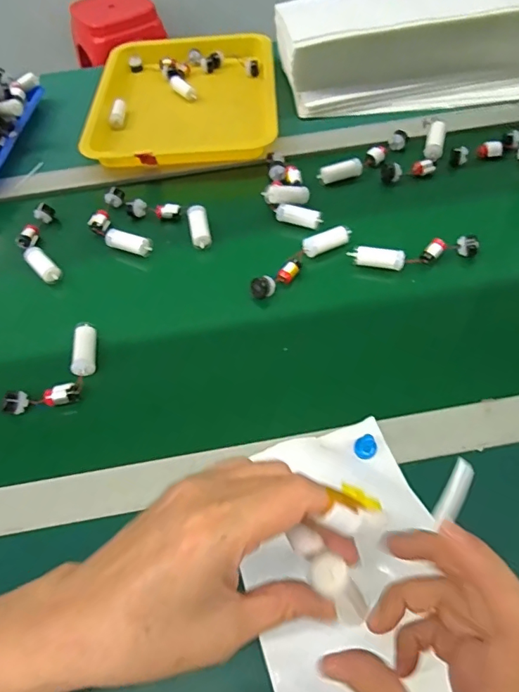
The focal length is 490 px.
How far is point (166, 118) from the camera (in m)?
0.736
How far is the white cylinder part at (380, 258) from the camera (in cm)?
53.5
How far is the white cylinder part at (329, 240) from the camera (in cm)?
55.5
